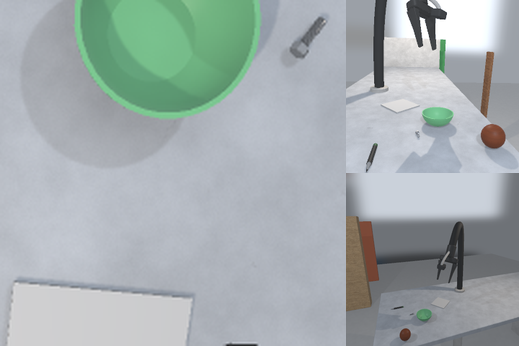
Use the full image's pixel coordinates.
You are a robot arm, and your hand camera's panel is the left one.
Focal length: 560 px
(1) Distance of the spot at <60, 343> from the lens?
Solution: about 31.3 cm
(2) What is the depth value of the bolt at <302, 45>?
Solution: about 34.9 cm
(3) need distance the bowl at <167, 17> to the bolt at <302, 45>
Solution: about 8.0 cm
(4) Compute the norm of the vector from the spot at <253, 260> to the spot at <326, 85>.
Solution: about 11.4 cm
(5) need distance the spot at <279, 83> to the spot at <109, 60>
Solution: about 10.5 cm
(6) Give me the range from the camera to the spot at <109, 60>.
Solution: about 31.8 cm
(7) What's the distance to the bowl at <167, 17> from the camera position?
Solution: about 33.0 cm
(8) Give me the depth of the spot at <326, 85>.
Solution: about 36.5 cm
